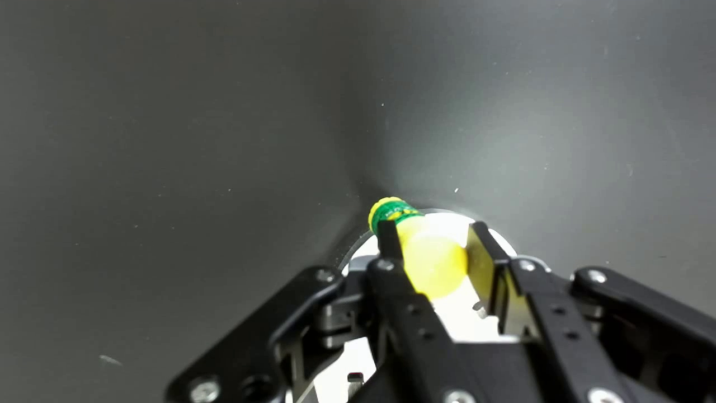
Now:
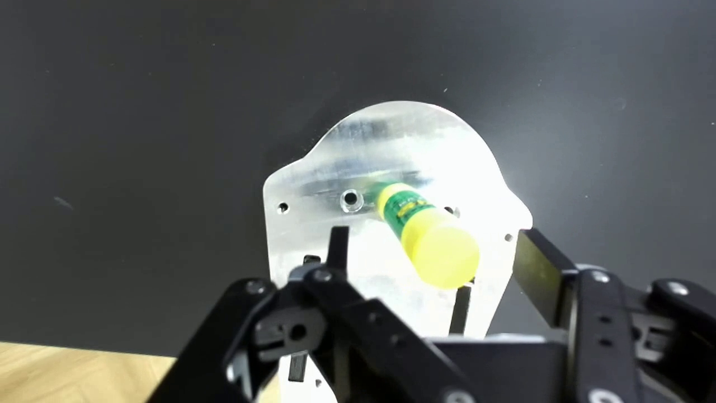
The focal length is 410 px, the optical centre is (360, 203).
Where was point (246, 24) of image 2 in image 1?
[257, 166]
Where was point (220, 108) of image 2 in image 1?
[244, 246]
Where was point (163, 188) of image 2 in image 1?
[201, 329]
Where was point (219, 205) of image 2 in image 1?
hidden
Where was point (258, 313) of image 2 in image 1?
on the gripper
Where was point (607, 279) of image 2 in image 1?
on the gripper
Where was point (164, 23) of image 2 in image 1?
[178, 180]
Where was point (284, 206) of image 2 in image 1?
hidden
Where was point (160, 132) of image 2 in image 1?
[190, 279]
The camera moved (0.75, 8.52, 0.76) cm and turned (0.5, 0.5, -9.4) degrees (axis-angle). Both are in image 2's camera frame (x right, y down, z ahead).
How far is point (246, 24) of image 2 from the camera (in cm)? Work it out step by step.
In image 1: (257, 166)
Lens distortion: small
Corrected for the turn = (257, 166) rotated by (-0.5, -0.5, 9.4) degrees = (260, 153)
Parallax in y = 153 - 24 = 129 px
Pixels from centre = 153 - 203 = -50 px
Depth = (focal length * move down - pixels from centre * move ahead) / parallax = (410 * 8.52 - (-50) * 0.76) / 129 = (3493.2 - (-38)) / 129 = 3531.2 / 129 = 27.4 cm
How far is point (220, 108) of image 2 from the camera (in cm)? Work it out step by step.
In image 1: (244, 246)
Lens distortion: small
Corrected for the turn = (244, 246) rotated by (-0.5, -0.5, 9.4) degrees = (234, 230)
Parallax in y = 230 - 108 = 122 px
Pixels from centre = 230 - 203 = 27 px
Depth = (focal length * move down - pixels from centre * move ahead) / parallax = (410 * 8.52 - 27 * 0.76) / 122 = (3493.2 - 20.52) / 122 = 3472.68 / 122 = 28.5 cm
